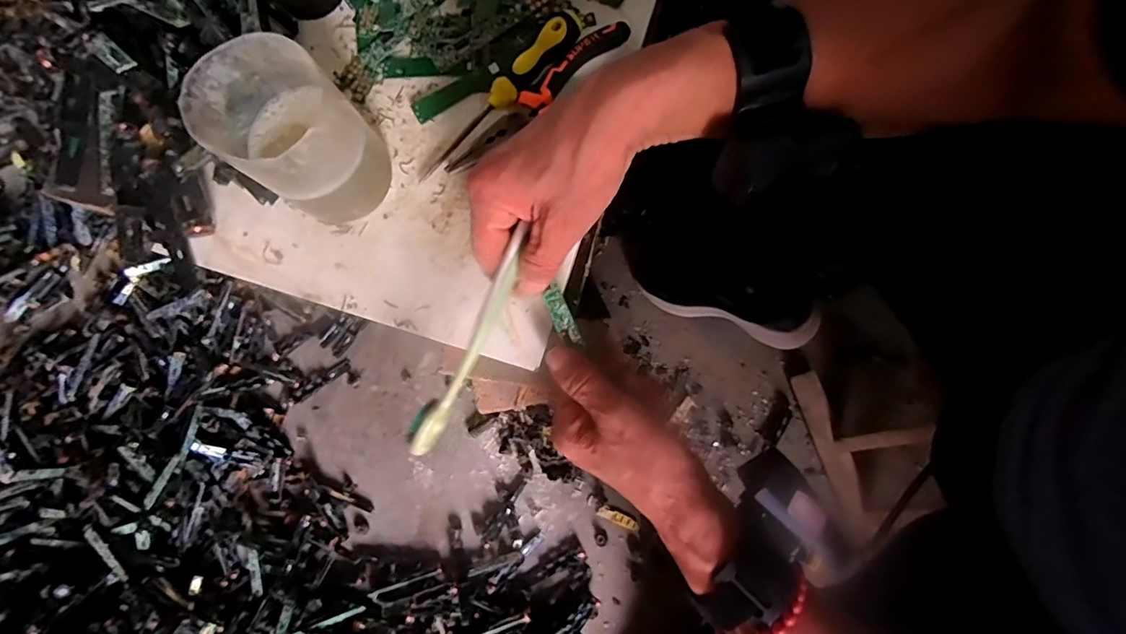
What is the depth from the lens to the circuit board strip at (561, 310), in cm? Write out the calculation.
Opposite edges: (551, 283), (577, 345)
Physical size across the line of sight: about 4.2 cm
Size in pixels = sqrt((577 - 551)^2 + (345 - 283)^2) = 67 px
Focal length: about 520 px
Distance = focal length * physical size / size in pixels = 520 * 4.2 / 67 = 32.6 cm
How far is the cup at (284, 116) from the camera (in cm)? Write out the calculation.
Opposite edges: (197, 60), (384, 197)
Physical size across the line of sight: about 14.3 cm
Size in pixels = sqrt((384 - 197)^2 + (197 - 60)^2) = 232 px
Distance = focal length * physical size / size in pixels = 520 * 14.3 / 232 = 32.1 cm
